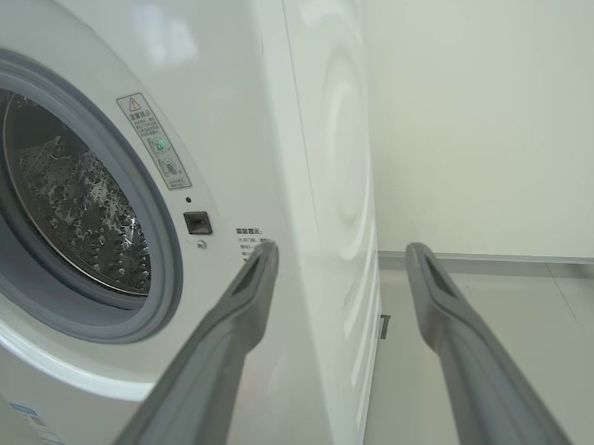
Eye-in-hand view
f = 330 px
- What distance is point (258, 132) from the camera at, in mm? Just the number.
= 232
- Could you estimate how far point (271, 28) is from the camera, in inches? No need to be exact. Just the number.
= 9
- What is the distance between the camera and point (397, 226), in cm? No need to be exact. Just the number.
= 91
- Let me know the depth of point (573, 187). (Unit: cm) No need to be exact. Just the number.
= 72
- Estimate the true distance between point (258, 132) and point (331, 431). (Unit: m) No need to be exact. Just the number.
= 0.33
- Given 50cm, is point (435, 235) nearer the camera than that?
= no
